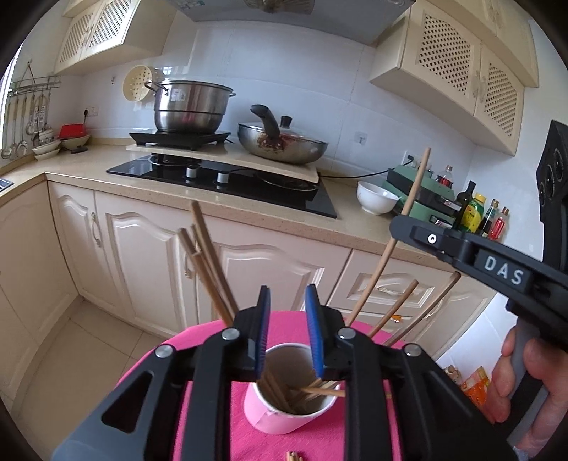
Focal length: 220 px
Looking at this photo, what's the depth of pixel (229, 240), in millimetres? Its depth is about 549 mm.
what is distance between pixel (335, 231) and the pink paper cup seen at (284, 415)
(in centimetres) About 43.2 cm, straight-line.
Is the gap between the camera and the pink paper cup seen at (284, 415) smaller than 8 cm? No.
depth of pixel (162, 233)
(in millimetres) It's roughly 556 mm from the lens.
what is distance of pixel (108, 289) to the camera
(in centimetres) Roughly 71.6 cm.
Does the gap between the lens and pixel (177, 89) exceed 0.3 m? Yes.
